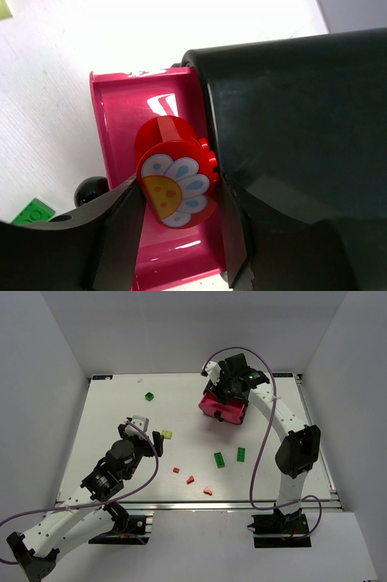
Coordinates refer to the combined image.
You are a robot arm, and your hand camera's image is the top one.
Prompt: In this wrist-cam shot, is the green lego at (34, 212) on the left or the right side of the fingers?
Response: left

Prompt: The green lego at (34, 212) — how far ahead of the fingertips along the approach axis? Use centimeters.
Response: 4.3 cm

